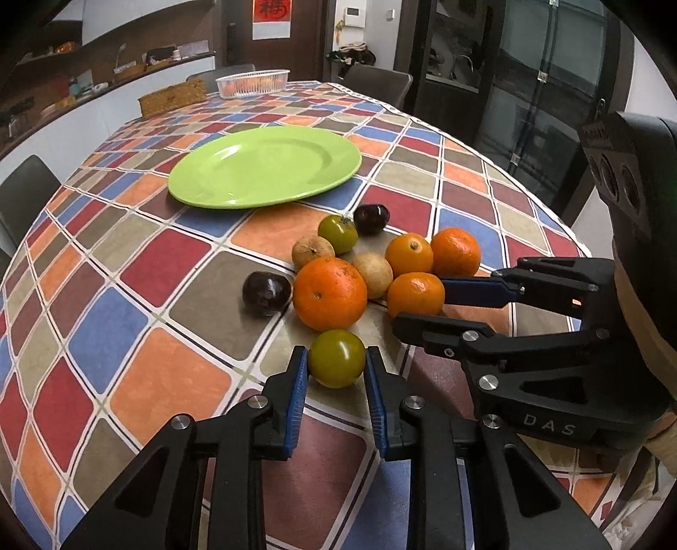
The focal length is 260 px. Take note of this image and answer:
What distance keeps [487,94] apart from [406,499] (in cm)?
159.4

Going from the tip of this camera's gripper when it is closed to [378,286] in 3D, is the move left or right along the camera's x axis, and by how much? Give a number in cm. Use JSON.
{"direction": "right", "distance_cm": 2.5}

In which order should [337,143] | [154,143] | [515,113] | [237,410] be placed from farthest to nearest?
[515,113], [154,143], [337,143], [237,410]

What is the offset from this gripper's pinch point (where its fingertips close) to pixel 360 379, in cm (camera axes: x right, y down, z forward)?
(1.3, 1.4, 0.0)

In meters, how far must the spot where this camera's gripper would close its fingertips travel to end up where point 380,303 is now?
0.049

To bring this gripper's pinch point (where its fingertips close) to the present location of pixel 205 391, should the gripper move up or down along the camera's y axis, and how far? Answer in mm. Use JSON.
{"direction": "down", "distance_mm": 21}

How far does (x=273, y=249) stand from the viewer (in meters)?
0.187

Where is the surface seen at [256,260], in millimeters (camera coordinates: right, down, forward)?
(-57, -19, 179)

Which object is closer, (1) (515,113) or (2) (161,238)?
(2) (161,238)

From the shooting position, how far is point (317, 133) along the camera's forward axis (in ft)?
1.016

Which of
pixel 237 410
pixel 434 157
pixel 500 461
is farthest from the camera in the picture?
pixel 434 157

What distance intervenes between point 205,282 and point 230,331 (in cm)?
4.7

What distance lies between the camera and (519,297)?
0.122 m

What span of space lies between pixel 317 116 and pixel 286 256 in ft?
1.329

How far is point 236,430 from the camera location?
6.4cm

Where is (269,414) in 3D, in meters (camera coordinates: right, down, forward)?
(-0.021, 0.041, 0.076)

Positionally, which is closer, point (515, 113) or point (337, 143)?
point (337, 143)

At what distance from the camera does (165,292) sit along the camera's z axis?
15.6 centimetres

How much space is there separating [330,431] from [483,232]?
0.224 m

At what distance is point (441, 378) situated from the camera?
132mm

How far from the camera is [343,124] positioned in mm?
404

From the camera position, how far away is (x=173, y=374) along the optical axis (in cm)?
12.2

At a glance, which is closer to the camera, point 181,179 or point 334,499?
point 334,499

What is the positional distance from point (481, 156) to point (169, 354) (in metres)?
0.506

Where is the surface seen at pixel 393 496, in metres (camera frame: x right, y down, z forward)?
(0.028, 0.099, 0.092)

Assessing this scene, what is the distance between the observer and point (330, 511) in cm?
8.6

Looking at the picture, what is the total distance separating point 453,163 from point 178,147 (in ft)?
1.482
